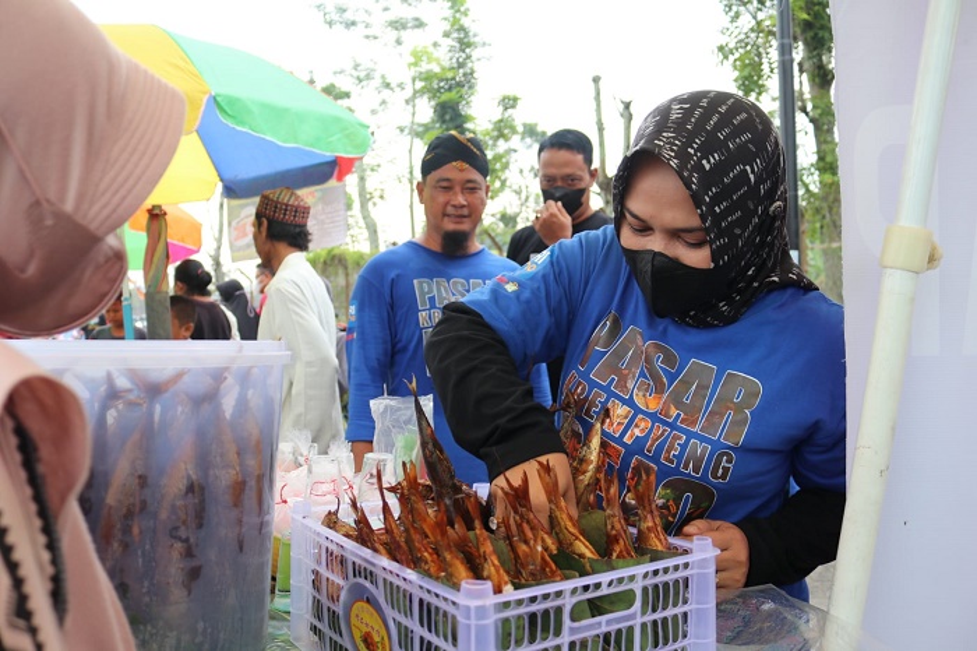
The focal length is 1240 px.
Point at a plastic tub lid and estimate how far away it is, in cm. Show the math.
Position in the image: (152, 354)
Edge pixels: (7, 342), (289, 354)
Size in the image = √((289 - 7)² + (354 - 342)²) = 282 px
Actual size ≈ 31.8 cm
Distance from the camera = focal length × actual size / size in the image = 1240 × 31.8 / 282 = 139.8 cm
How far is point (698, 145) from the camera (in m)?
1.757
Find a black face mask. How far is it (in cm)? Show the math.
Position in the image: (673, 282)
Edge pixels: (624, 259), (720, 298)
Size in the image = √((720 - 624)² + (298 - 259)²) = 104 px
Actual size ≈ 14.6 cm
Distance from the camera = focal length × actual size / size in the image = 1240 × 14.6 / 104 = 174.1 cm
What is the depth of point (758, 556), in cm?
164.2
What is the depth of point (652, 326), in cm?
177.7
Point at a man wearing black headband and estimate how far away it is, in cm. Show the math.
Position in the image: (422, 294)
Edge pixels: (358, 467), (461, 134)
Size in the image = √((461 - 358)² + (467 - 134)²) = 349 px
Actual size ≈ 86.6 cm
Distance from the camera = focal length × actual size / size in the image = 1240 × 86.6 / 349 = 307.7 cm
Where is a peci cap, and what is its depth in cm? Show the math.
Position in the image: (455, 154)
Edge pixels: (424, 154), (487, 157)
Size in the image = √((487 - 424)² + (157 - 154)²) = 63 px
Actual size ≈ 16.2 cm
Distance from the camera = focal length × actual size / size in the image = 1240 × 16.2 / 63 = 318.9 cm
